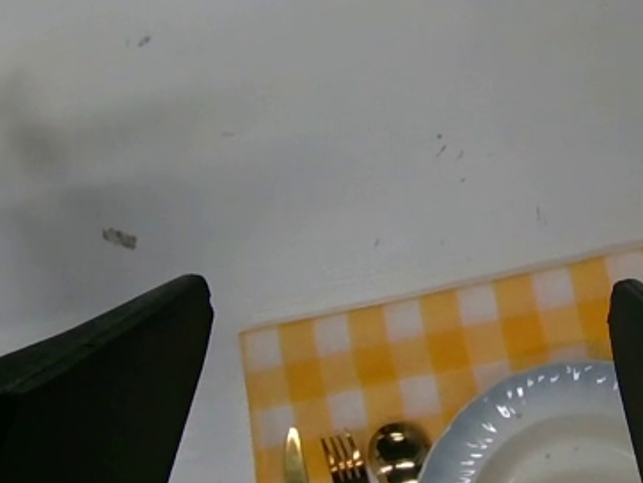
- Please tell me the depth of pixel (452,229) as seen from the camera. Report lengths in centimetres.
- 48.4 centimeters.
- dist pixel (620,15) to pixel (199,256) in centimetres?
- 35.9 centimeters.
- How far back from the lens is pixel (350,299) in centimetres?
- 49.8 centimeters.
- Depth of pixel (174,196) from the viewer in centimetres?
- 56.0 centimeters.
